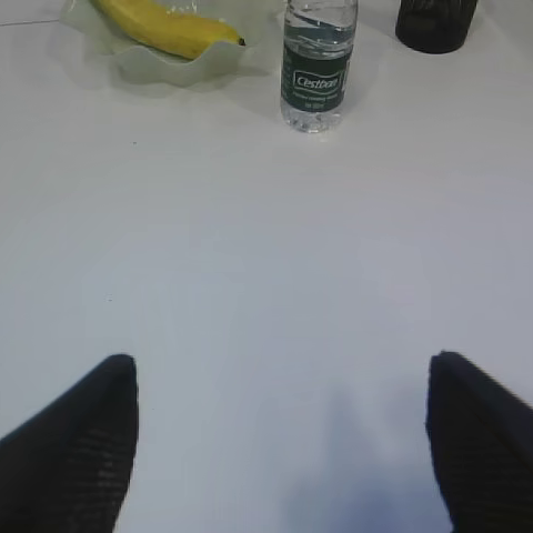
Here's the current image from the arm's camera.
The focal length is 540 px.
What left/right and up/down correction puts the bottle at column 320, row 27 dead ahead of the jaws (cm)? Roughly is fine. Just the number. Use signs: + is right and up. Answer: [+3, +8]
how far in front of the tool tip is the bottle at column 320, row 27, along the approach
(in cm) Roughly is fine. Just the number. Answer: 37
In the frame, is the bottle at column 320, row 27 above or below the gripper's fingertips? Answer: above
